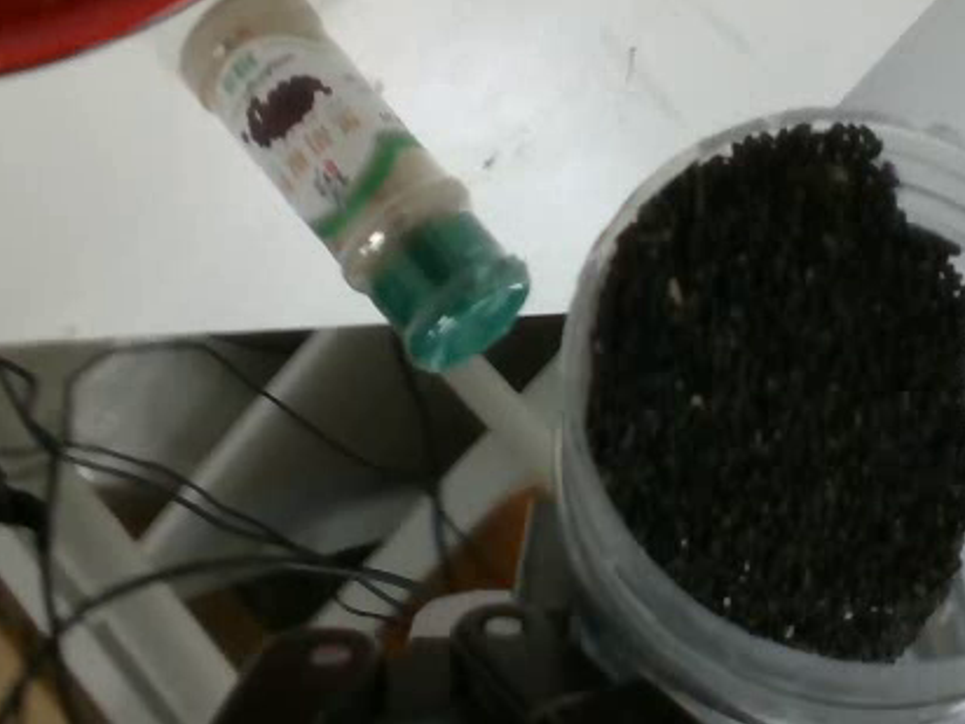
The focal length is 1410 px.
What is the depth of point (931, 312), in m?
0.174
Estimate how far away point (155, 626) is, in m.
0.817
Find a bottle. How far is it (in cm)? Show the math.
Pixel: (263, 64)
Endpoints: (301, 217), (407, 131)
Size in pixels = √((407 − 301)² + (217 − 131)²) = 136 px
Real size ≈ 3.4 cm
Distance from the camera = focal length × real size / size in pixels = 1410 × 3.4 / 136 = 35.2 cm
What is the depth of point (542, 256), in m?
0.644
